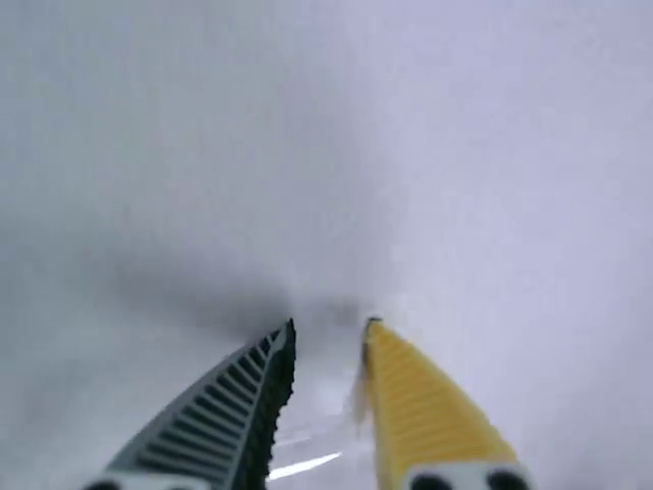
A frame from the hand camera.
[INFO] lens-to-surface at (182, 40) distance: 10.9 centimeters.
[INFO] Euclidean distance the surface at (445, 339) to the surface at (105, 65): 11.5 centimeters.
[INFO] the surface at (216, 43)/the surface at (445, 339) closer to camera: The surface at (216, 43).
[INFO] the surface at (473, 227) z distance from camera: 13.1 centimeters.
[INFO] the surface at (105, 65) z distance from camera: 10.8 centimeters.
[INFO] 3D dist the surface at (182, 40) to the surface at (16, 67): 3.7 centimeters.
[INFO] camera range to the surface at (16, 67): 10.4 centimeters.
